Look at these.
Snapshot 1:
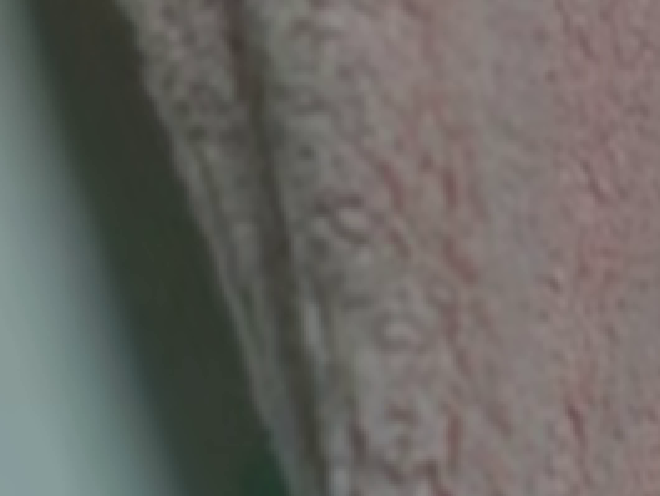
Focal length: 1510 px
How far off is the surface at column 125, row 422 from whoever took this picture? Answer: 15.3 cm or so.
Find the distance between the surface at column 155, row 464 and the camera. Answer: The depth is 15.4 cm.
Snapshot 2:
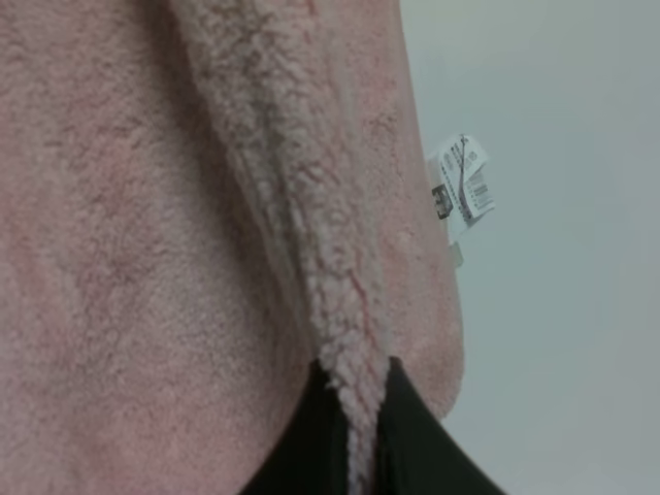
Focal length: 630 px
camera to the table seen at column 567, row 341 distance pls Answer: Around 23.0 cm.
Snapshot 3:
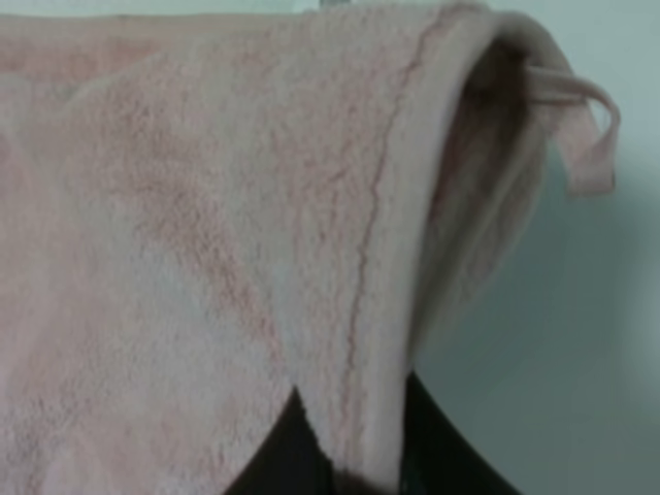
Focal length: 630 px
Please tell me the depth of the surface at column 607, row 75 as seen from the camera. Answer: Roughly 24.1 cm from the viewpoint.
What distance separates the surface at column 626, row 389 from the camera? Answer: 23.7 cm, roughly.
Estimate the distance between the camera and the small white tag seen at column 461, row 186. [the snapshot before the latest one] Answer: Approximately 21.6 cm.
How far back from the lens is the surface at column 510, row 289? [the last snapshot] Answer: Somewhere near 24.3 cm.
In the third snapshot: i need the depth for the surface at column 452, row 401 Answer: 24.3 cm, roughly.
